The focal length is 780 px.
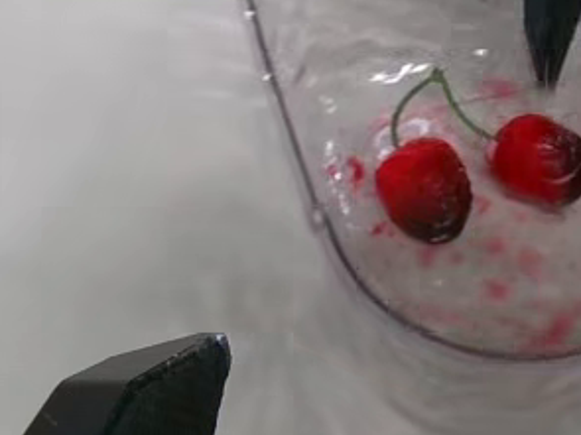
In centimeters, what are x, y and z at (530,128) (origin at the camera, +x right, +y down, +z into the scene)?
(7.5, -2.8, 23.8)

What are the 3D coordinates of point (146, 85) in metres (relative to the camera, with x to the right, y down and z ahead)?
(-0.046, -0.043, 0.277)

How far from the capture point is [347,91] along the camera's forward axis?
0.873 ft

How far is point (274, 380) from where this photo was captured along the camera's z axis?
0.702 ft

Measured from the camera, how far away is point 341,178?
24.9 centimetres

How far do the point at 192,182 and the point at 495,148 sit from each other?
0.096 meters

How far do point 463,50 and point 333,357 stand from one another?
0.405 ft

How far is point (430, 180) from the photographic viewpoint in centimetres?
23.3

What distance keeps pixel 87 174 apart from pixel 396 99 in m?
0.102

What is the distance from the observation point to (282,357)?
0.714ft

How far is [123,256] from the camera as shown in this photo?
241 mm

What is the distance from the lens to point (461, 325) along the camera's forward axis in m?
0.217

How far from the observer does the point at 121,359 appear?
0.305ft

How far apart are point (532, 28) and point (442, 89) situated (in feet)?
0.188

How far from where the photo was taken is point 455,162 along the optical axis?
0.784 ft

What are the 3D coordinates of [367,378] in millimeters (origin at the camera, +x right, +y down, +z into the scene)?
(21, 44, 211)
